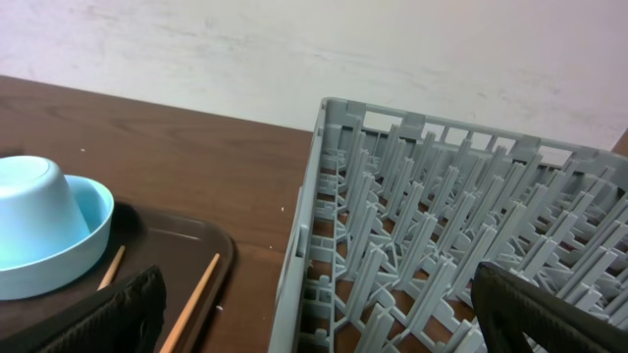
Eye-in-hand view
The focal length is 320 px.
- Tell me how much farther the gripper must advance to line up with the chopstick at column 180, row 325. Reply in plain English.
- Still 3.9in.
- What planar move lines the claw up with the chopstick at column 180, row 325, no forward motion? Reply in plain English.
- The move is 4.0in left and 5.3in down.
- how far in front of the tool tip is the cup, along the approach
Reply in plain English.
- Estimated 4.9in.
